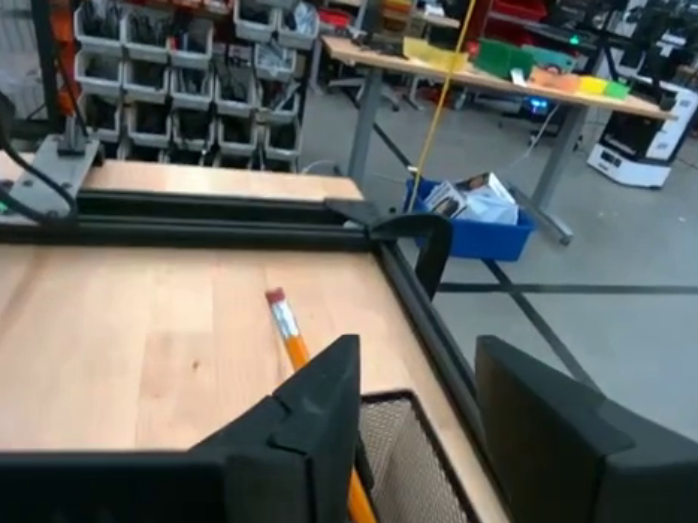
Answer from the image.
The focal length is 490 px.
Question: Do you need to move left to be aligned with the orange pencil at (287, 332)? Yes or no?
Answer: yes

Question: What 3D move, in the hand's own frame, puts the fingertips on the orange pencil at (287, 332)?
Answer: left by 7.5 cm; down by 11.9 cm; forward by 23.6 cm

